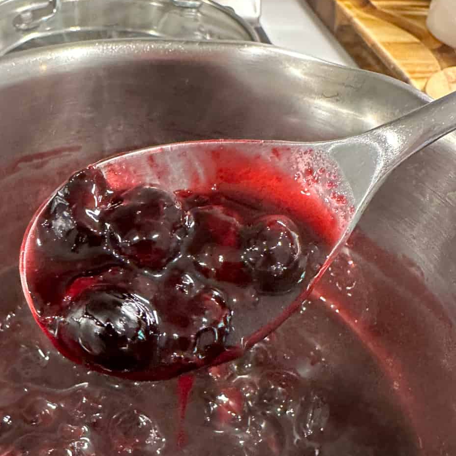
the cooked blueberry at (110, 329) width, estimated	1.7 centimeters.
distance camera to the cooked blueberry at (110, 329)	16.4 centimeters.
